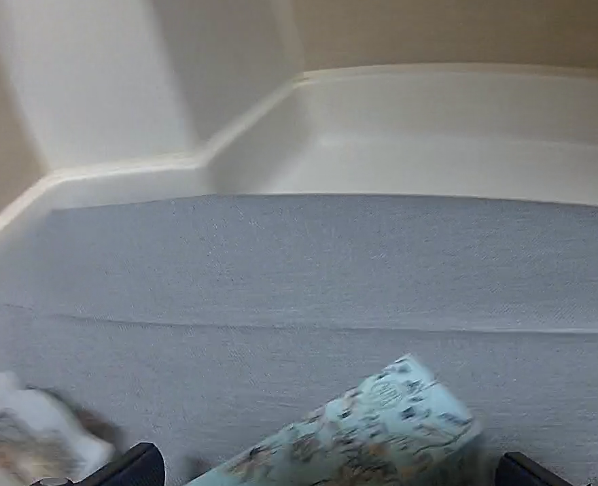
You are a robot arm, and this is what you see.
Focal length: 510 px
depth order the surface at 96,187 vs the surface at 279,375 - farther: the surface at 96,187
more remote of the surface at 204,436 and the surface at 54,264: the surface at 54,264
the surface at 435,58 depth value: 0.339 m
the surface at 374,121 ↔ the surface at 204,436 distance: 0.286 m
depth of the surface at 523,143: 0.332 m
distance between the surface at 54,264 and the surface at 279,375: 0.183 m
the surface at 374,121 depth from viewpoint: 0.382 m
